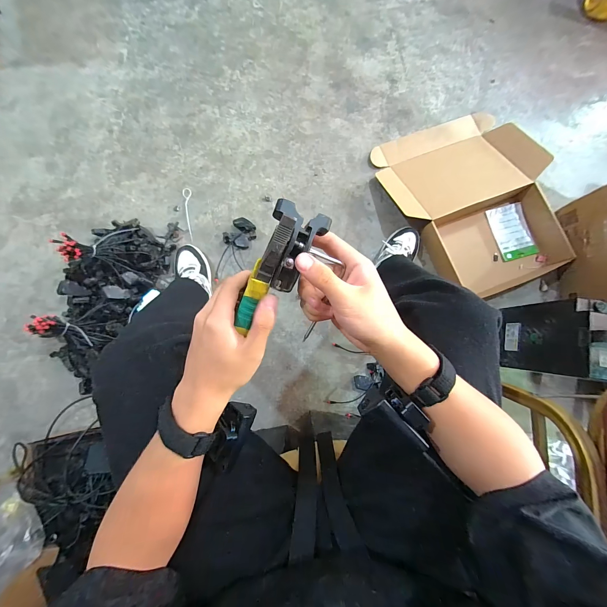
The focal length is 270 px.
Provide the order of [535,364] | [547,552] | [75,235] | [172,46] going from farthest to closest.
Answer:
1. [172,46]
2. [75,235]
3. [535,364]
4. [547,552]

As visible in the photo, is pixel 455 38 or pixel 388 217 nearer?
pixel 388 217

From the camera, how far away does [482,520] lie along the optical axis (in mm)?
265

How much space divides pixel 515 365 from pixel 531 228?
481 mm

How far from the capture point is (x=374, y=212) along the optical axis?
888mm

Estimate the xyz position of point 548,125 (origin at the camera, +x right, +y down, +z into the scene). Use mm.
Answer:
(894, -651, 973)

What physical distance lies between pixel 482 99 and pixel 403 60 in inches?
12.53

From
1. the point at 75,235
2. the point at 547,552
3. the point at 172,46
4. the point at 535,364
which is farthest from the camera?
the point at 172,46

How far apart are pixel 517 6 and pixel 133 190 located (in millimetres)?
1607

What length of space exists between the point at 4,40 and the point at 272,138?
107.0 centimetres

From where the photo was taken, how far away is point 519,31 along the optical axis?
3.349ft

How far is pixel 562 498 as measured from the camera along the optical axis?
9.93 inches

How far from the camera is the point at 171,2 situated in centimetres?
99.2

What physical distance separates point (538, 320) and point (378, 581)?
2.450 ft

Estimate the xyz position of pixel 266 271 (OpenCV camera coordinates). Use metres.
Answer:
(-0.033, -0.028, 0.233)

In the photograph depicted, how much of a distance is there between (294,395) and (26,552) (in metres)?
0.661

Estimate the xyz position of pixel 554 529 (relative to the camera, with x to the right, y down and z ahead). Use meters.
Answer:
(0.216, 0.195, 0.229)

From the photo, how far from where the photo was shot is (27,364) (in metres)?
0.810

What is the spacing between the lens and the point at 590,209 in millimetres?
793

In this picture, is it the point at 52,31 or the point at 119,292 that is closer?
the point at 119,292

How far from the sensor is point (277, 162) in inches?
35.58

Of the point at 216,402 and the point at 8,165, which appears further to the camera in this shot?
the point at 8,165

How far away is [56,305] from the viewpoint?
85.4cm
